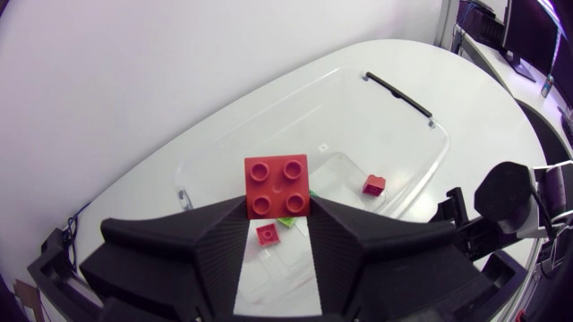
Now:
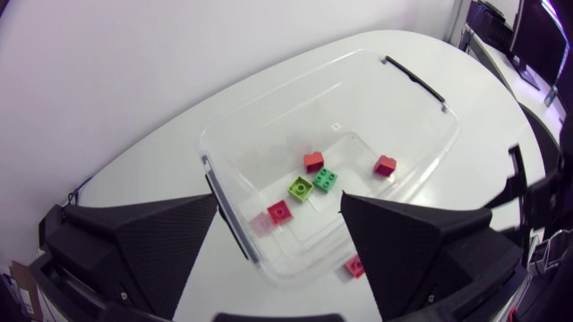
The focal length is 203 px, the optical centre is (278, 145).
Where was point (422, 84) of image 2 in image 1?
[406, 100]
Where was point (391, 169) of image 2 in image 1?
[380, 188]
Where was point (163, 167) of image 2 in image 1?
[156, 193]
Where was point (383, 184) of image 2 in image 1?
[375, 202]
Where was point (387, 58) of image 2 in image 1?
[368, 75]
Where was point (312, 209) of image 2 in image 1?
[299, 233]
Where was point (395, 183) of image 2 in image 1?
[386, 201]
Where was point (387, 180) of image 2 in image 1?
[377, 198]
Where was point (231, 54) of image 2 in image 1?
[217, 77]
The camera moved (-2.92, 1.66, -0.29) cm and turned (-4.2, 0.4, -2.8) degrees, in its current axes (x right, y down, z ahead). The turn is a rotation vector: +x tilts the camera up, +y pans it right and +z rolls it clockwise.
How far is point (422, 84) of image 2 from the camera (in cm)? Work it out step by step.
Match in image 1: (406, 100)
Lens distortion: too large to triangulate
Estimated depth ≈ 20.6 cm
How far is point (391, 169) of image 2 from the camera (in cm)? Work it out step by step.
Match in image 1: (380, 188)
Lens distortion: too large to triangulate
Estimated depth ≈ 30.5 cm
